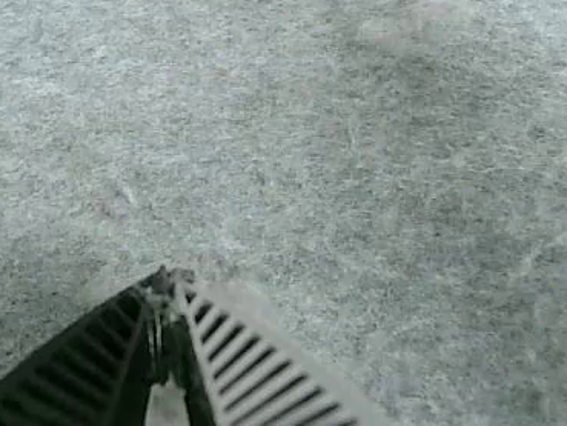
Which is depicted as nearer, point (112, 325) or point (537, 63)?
point (112, 325)

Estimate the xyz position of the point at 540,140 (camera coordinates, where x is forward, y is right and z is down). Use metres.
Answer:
(0.277, 0.097, -0.028)

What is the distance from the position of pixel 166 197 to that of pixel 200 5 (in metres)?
0.120

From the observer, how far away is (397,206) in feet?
0.836

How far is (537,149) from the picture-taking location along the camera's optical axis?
0.274 meters

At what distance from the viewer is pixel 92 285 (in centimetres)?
23.2

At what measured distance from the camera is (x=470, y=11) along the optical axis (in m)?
0.327

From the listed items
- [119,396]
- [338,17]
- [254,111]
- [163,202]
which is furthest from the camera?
[338,17]

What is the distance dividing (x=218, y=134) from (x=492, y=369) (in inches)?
5.16

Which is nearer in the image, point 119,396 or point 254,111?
point 119,396

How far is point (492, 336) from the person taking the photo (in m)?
0.224

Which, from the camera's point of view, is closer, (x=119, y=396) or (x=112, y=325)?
(x=119, y=396)

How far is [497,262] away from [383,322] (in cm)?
4.6

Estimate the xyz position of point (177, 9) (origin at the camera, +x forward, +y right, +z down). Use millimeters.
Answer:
(328, -51, -98)

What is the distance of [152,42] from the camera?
0.312 m

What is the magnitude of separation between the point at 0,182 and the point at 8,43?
0.087 m

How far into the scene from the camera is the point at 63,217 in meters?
0.249

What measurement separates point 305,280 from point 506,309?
6.3 centimetres

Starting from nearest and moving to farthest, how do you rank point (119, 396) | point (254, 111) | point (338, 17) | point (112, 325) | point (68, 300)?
point (119, 396), point (112, 325), point (68, 300), point (254, 111), point (338, 17)

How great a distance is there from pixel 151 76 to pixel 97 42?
0.037 metres

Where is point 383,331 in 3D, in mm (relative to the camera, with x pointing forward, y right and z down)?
(224, 31, 37)

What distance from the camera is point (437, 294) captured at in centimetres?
23.3

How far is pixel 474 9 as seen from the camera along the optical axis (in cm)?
32.7
